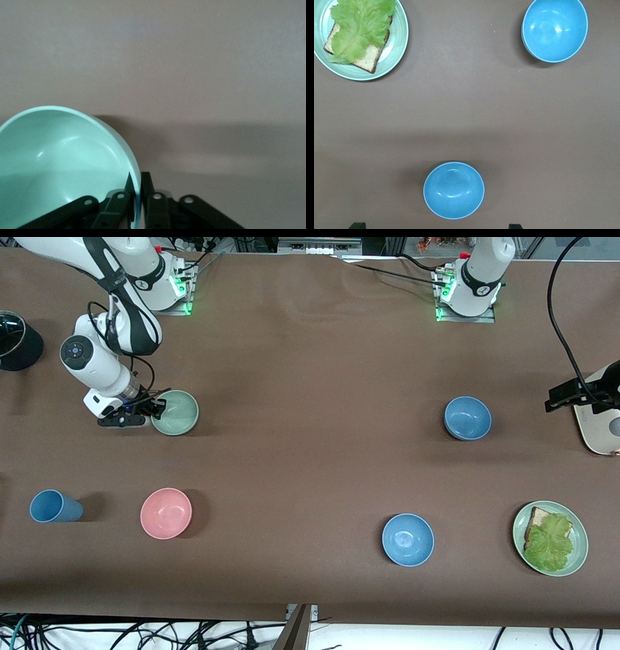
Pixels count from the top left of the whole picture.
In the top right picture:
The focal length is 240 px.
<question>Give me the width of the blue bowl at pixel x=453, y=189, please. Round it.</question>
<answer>About 14 cm.</answer>
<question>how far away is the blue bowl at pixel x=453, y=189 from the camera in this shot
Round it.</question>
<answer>About 58 cm.</answer>
